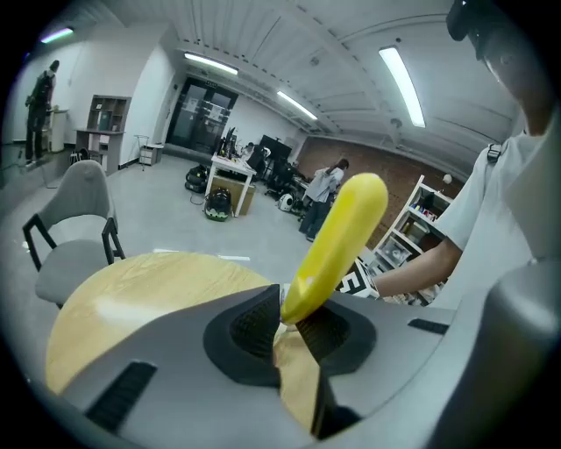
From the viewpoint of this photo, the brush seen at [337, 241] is 57 millimeters away.
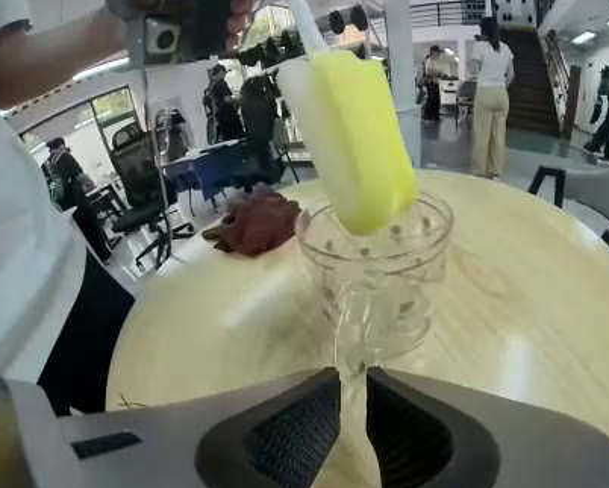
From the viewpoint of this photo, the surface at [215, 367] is 166 millimeters away.
